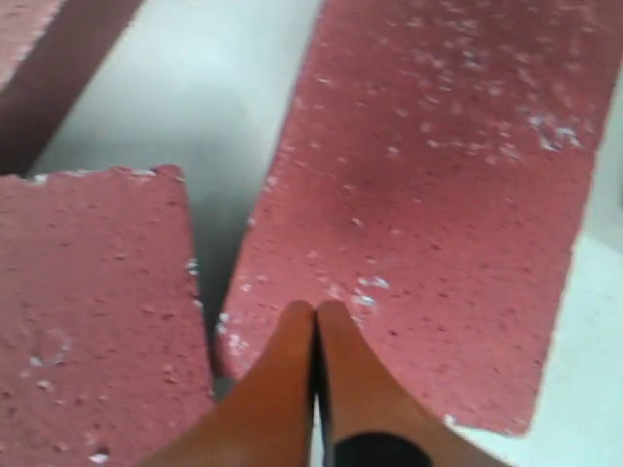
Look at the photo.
Input: Which way, up or down in the wrist camera picture, should the jaws move so they point straight at the flecked brick at (422, 199)?
Output: up
Input: I need the approach-axis distance from the fingertips to the flecked brick at (422, 199). I need it in centimetres.
Output: 5.7
Input: In which direction and by how much should the end effector translate sideways to align with the flecked brick at (422, 199) (centimetres)? Use signs: + is right.
Output: 3.8
